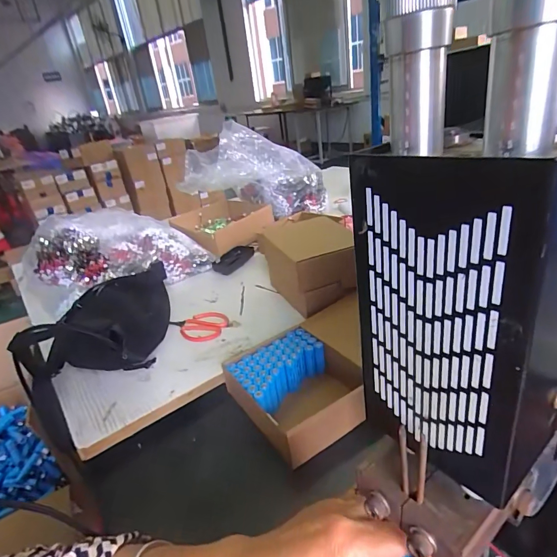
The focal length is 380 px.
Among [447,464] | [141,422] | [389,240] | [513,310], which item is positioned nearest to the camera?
[513,310]

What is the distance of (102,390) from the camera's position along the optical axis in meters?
0.52

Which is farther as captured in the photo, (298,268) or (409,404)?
(298,268)

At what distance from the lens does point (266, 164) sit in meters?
0.93

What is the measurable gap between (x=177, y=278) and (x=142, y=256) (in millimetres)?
79

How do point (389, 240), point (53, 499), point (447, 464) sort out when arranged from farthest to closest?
point (53, 499), point (447, 464), point (389, 240)

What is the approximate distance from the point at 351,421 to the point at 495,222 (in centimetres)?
38.8

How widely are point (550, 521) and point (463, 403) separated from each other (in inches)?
11.28

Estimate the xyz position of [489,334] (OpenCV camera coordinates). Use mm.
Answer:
(66, 17, 119)

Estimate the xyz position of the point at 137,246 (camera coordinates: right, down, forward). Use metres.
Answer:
(-0.288, -0.065, 0.778)

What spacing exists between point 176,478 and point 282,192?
2.264 ft

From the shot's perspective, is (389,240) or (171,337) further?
(171,337)

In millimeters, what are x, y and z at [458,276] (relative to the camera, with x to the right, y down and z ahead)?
(56, -1, 119)

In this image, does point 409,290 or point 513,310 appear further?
point 409,290

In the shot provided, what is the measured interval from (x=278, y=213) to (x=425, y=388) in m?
0.85

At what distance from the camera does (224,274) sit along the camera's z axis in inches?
30.93

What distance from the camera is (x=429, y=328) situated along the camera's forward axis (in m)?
0.14

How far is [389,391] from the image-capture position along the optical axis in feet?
0.55

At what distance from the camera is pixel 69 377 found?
538 mm

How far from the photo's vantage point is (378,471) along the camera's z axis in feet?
0.61

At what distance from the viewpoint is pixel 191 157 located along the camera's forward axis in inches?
38.47

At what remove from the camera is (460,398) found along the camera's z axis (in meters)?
0.14
